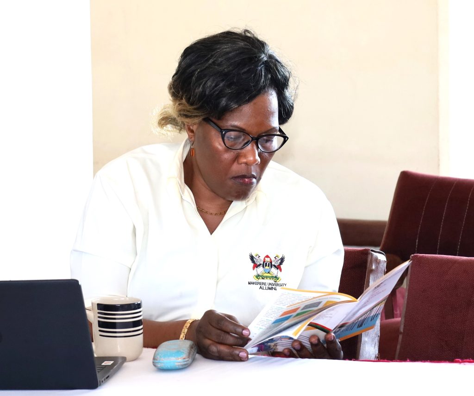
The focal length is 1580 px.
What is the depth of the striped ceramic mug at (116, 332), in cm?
235.2
